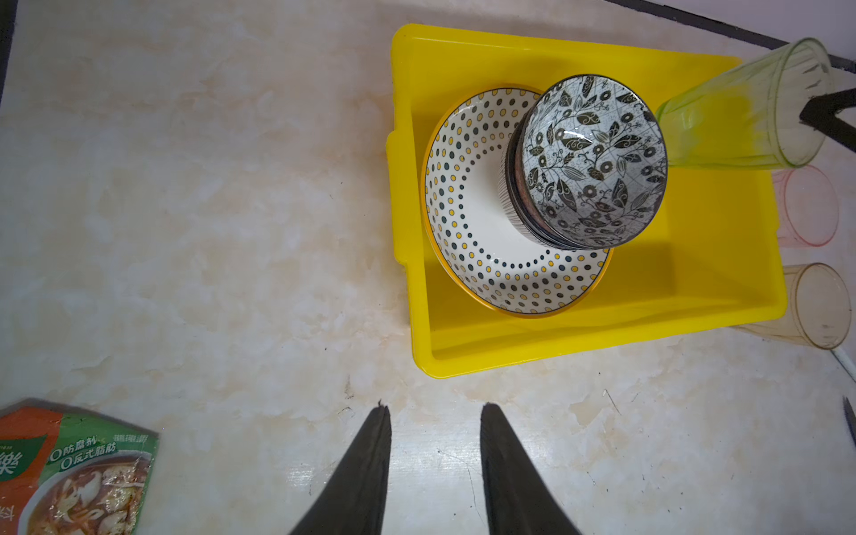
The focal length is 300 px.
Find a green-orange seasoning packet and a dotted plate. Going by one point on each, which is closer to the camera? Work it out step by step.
Green-orange seasoning packet: at (76, 459), depth: about 22.8 cm
Dotted plate: at (524, 279), depth: about 29.5 cm
Depths: 22.8 < 29.5
Closer to the camera: green-orange seasoning packet
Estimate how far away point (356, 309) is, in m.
0.29
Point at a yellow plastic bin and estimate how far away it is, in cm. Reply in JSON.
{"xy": [693, 277], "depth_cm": 35.9}
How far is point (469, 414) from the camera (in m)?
0.31
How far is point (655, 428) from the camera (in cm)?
35.8
